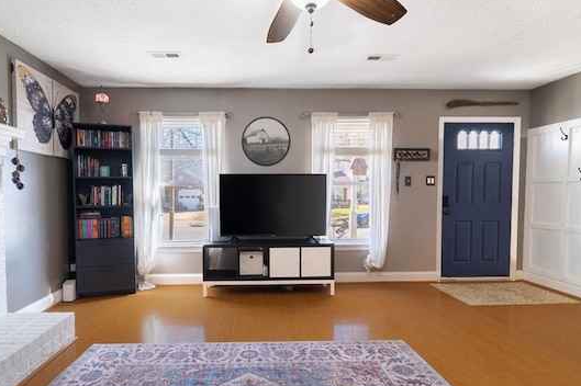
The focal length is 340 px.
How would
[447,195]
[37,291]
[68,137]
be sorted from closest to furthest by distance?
[37,291] → [68,137] → [447,195]

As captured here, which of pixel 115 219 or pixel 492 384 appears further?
pixel 115 219

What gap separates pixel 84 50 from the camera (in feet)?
10.1

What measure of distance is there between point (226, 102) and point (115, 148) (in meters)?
1.44

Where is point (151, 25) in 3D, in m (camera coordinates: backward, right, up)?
(-2.68, -1.11, 1.32)

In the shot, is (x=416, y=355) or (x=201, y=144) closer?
(x=416, y=355)

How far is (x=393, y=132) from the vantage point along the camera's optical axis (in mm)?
4512

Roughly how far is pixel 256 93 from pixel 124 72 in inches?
60.4

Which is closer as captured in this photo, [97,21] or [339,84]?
[97,21]

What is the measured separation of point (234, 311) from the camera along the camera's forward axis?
3275 millimetres

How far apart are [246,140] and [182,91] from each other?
3.30 feet

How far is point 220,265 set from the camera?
414 cm

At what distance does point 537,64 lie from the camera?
375cm

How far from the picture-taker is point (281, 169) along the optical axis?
4.34m

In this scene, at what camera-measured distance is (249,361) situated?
227 centimetres

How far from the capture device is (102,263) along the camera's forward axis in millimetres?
3685

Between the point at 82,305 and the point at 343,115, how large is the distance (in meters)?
3.73

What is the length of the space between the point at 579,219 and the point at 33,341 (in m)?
5.31

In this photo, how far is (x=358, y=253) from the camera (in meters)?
4.44

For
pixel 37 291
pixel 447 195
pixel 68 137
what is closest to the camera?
pixel 37 291

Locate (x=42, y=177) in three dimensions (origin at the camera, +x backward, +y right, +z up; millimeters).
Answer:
(-3295, -2524, 161)

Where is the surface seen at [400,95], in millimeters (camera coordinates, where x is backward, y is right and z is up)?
(-4523, 1400, 1242)

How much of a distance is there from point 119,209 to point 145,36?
2042mm
